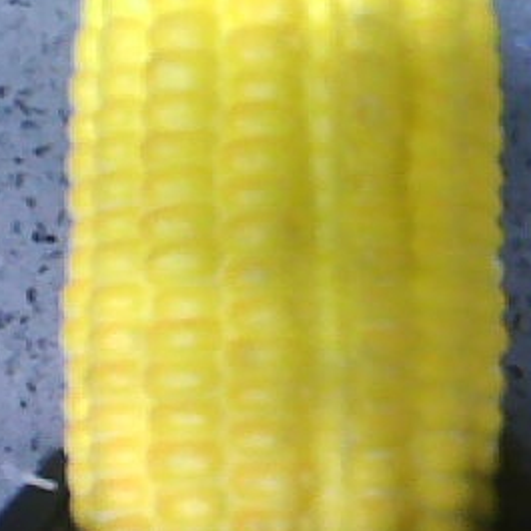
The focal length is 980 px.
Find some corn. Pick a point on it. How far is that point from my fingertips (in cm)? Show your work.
Where the fingertips would meet: pixel (295, 518), depth ≈ 11.7 cm
Corn: pixel (283, 299), depth ≈ 9.4 cm
Ahead = object depth − fingertip depth = 9.4 − 11.7 = -2.3 cm
Right of the fingertips ≈ -0.2 cm
Down from the fingertips ≈ -2.7 cm
Total distance = √(ahead² + right² + down²) = √((-2.3)² + (-0.2)² + (-2.7)²) = 3.6 cm
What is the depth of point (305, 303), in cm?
9.4
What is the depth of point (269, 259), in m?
0.095
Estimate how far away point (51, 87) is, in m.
0.145
